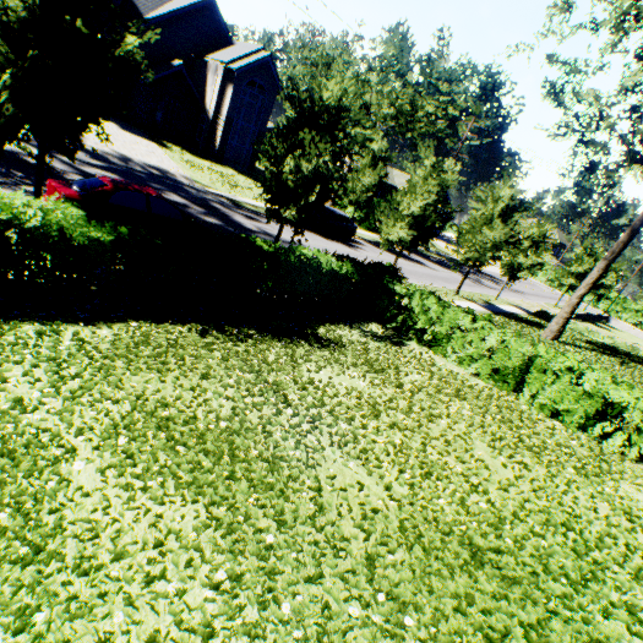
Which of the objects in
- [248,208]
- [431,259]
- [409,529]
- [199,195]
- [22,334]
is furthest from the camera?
[431,259]

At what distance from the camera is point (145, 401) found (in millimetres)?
5254

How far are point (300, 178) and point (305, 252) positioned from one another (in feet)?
7.67

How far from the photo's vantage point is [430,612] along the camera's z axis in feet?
10.6

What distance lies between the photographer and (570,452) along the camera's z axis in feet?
26.4

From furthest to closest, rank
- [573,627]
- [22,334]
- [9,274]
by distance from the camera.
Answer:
[9,274] → [22,334] → [573,627]

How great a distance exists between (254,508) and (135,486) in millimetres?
1254

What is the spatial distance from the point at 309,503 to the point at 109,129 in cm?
3111

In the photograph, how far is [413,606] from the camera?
10.8 ft

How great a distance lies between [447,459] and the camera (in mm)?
6282

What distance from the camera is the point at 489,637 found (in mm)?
3073

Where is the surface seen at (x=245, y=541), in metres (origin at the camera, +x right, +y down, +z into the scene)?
(-0.73, 2.13, 3.64)

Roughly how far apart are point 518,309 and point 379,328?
2256 centimetres

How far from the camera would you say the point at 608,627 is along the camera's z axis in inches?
135

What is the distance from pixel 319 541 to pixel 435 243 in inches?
2148

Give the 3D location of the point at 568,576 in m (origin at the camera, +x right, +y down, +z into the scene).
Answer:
(2.56, 2.65, 4.00)

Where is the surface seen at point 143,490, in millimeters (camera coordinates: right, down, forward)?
(-1831, 1744, 3883)

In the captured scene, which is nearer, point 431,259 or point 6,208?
point 6,208

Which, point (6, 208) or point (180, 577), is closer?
point (180, 577)

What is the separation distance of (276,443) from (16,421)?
3002 millimetres

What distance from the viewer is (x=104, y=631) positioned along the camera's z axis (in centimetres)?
261

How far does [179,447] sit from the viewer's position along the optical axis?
15.0 feet
